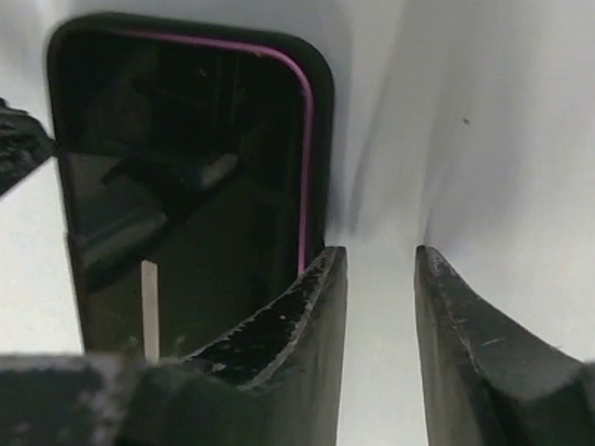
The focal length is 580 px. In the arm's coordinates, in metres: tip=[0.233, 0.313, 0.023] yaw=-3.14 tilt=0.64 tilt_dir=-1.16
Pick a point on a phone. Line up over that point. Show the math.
Phone: pixel (192, 127)
Where the gripper would land: (385, 237)
Offset right in the image ≈ -0.049 m
Offset up in the image ≈ 0.031 m
Image right, in the arm's axes = (cos(yaw), sin(yaw)) = (cos(-3.14), sin(-3.14)) = (-1.000, -0.002)
Image up, in the arm's axes = (-sin(yaw), cos(yaw)) = (0.002, -1.000)
Move = offset right × image right + offset up × image up = -0.049 × (-1.000, -0.002) + 0.031 × (0.002, -1.000) = (0.049, -0.031) m
Target = tip + move = (0.233, 0.313) + (0.049, -0.031) = (0.282, 0.282) m
Length of the move = √(0.049² + (-0.031)²) = 0.058 m
Lined up to begin with (within 0.02 m)? 0.058 ≥ 0.02, so no
